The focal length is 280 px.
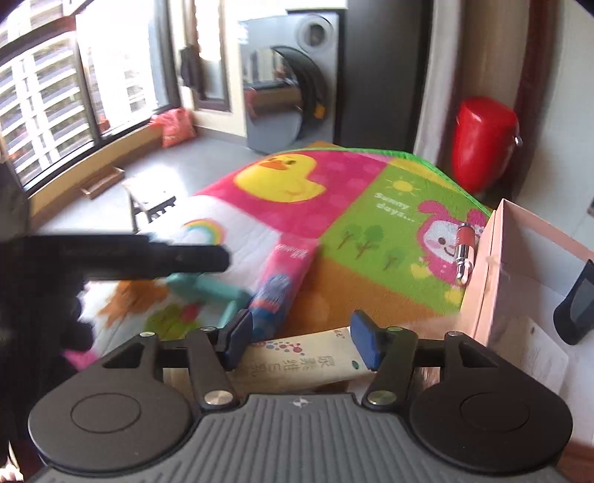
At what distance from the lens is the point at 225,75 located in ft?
4.564

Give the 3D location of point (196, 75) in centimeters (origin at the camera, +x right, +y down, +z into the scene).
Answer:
(-71.1, -119.6, 151.7)

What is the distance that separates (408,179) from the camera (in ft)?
1.113

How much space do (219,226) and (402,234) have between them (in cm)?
18.6

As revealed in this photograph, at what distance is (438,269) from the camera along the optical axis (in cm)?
23.5

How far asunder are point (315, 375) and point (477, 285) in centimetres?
15.0

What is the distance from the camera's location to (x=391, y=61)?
84.0cm

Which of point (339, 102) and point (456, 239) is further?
point (339, 102)

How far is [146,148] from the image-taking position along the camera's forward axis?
168.2cm

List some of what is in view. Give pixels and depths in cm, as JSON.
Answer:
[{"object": "pink box", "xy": [494, 267], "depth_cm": 15.4}, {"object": "cream tube", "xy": [297, 362], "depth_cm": 11.6}]

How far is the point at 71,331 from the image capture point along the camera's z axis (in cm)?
11.1

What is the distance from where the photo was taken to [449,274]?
231 millimetres

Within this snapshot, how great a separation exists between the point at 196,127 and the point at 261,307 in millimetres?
2047

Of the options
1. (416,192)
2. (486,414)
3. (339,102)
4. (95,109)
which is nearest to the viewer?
(486,414)

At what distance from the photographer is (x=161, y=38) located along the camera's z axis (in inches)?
53.75

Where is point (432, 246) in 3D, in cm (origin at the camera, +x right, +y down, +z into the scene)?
(13.2, -0.5, 25.6)

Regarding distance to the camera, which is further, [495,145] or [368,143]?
[368,143]

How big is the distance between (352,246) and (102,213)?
1.493m
